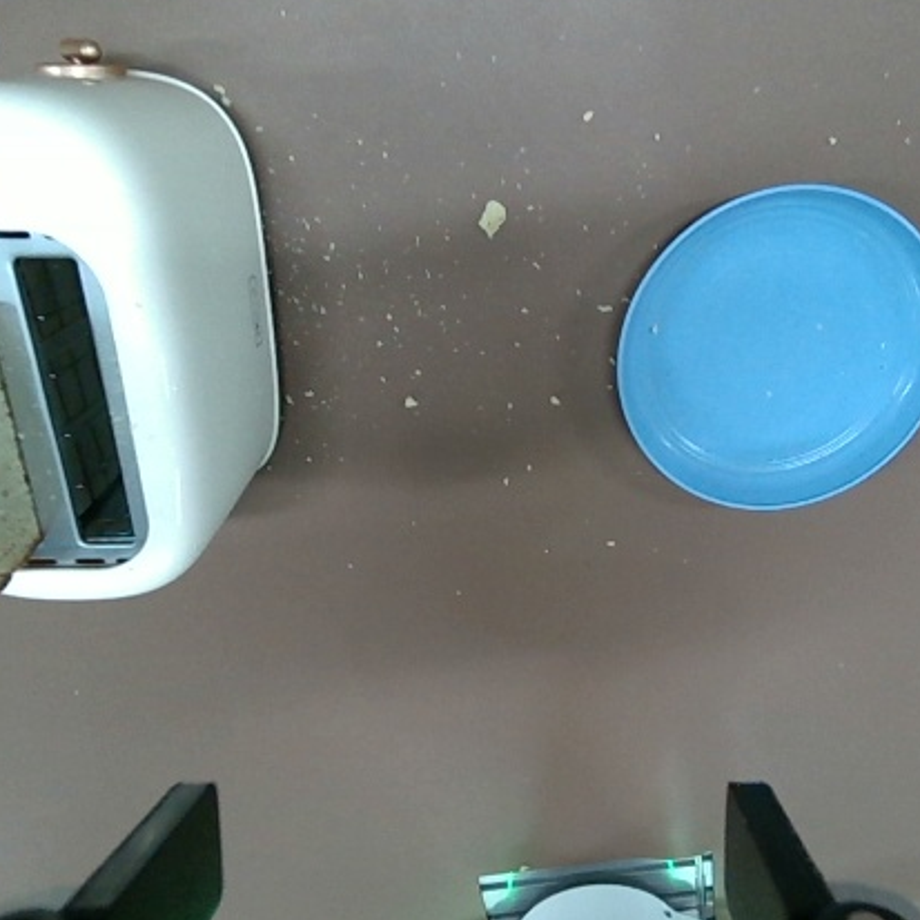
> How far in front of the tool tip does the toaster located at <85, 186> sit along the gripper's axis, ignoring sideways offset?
Around 173 mm to go.
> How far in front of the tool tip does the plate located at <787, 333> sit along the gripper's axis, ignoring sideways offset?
Around 364 mm to go.
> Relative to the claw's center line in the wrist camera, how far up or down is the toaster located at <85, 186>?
Moving 157 mm up aligns it.
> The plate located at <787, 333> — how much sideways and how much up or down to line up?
Shift it 163 mm right and 116 mm up.
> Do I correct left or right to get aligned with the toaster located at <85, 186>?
Looks like left.
